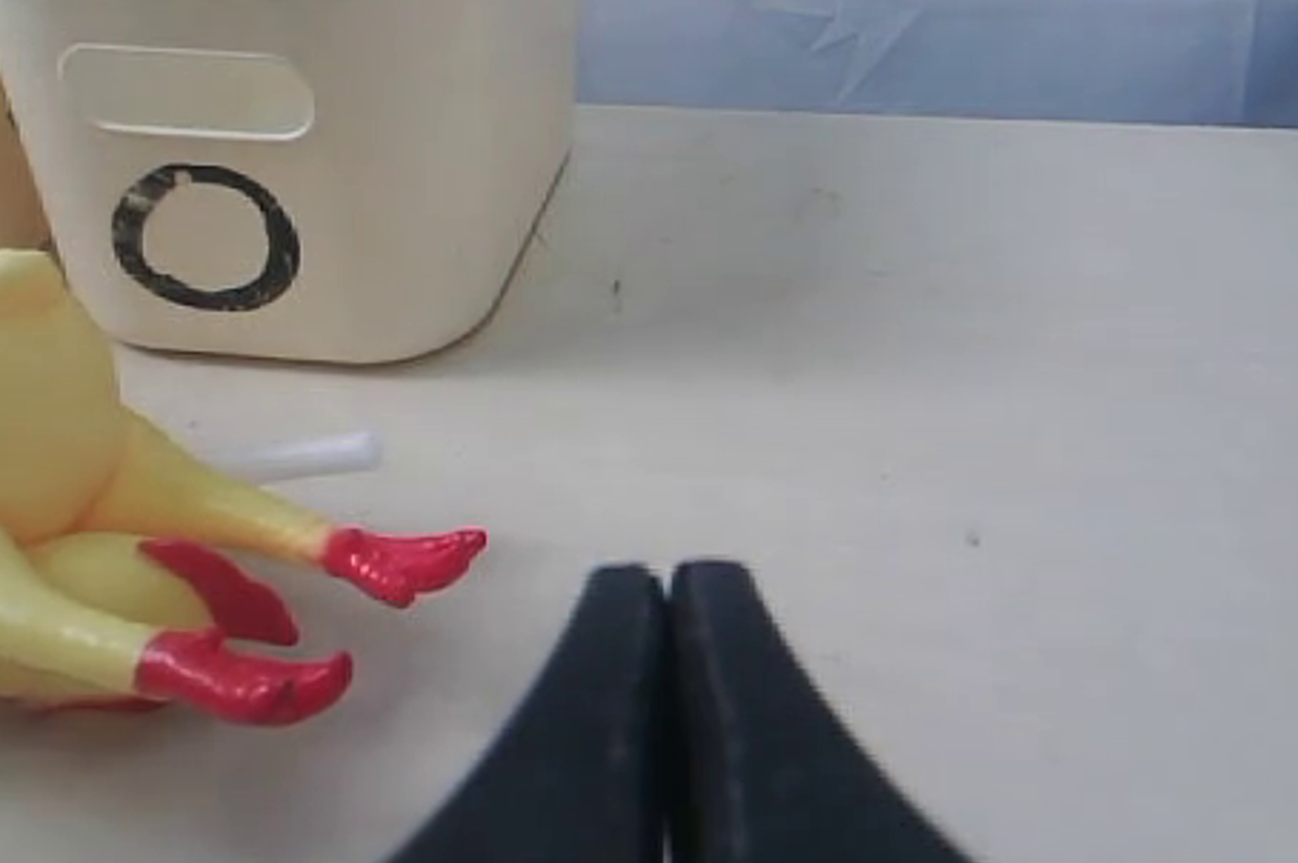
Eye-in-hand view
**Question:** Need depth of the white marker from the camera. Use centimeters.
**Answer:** 45.8

